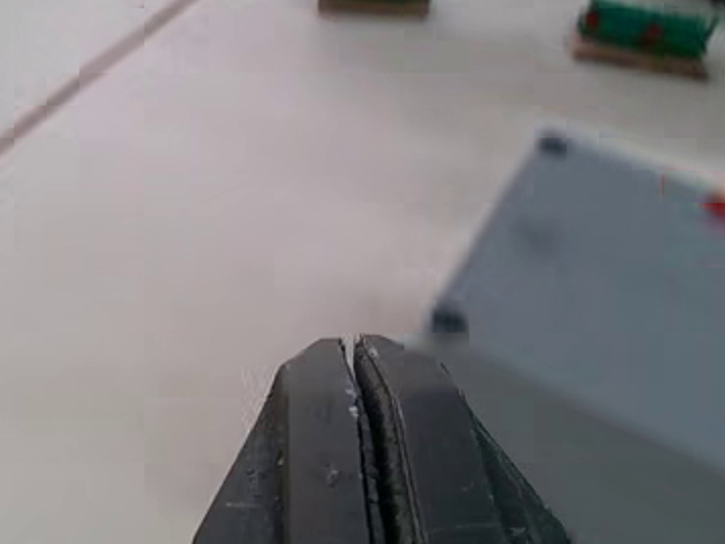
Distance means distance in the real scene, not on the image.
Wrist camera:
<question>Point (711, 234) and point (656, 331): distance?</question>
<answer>The straight-line distance between point (711, 234) and point (656, 331) is 3.4 centimeters.</answer>
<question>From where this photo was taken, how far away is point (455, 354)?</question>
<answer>Seen from the camera, point (455, 354) lies at a depth of 15.0 centimeters.</answer>
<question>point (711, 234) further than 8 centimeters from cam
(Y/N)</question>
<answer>Y</answer>
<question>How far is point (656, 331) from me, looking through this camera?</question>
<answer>The z-distance from the camera to point (656, 331) is 15.5 centimeters.</answer>
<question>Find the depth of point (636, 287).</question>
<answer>Point (636, 287) sits 16.3 centimeters from the camera.</answer>
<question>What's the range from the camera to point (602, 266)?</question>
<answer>Point (602, 266) lies at roughly 16.6 centimeters from the camera.</answer>
